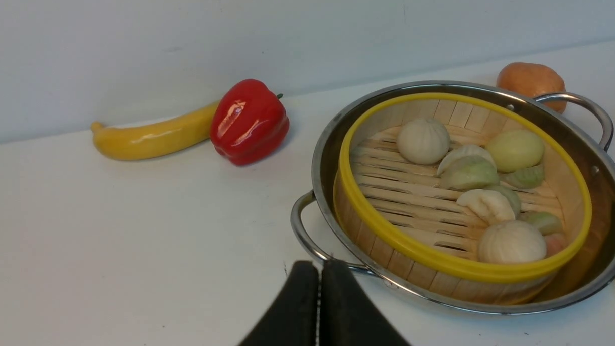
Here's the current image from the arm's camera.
(1) Point x=335, y=196 — depth?
(1) 910 millimeters
(2) 416 millimeters
Solution: 2
(2) From the viewpoint of this shot, is point x=304, y=18 under 300 millimeters away?
(1) Yes
(2) No
Solution: 2
(3) Tell me which of point x=433, y=259 and point x=1, y=50 is more distant from the lens.
(1) point x=433, y=259
(2) point x=1, y=50
Solution: 2
(4) How far back from the lens is point x=533, y=332?
(1) 176 millimeters
(2) 380 millimeters
Solution: 2
(5) point x=365, y=54 further than 1400 millimeters from cam
(1) Yes
(2) No
Solution: 2
(6) Distance from point x=365, y=54 to point x=1, y=50?
(1) 144 millimeters
(2) 244 millimeters
(3) 412 millimeters
Solution: 3
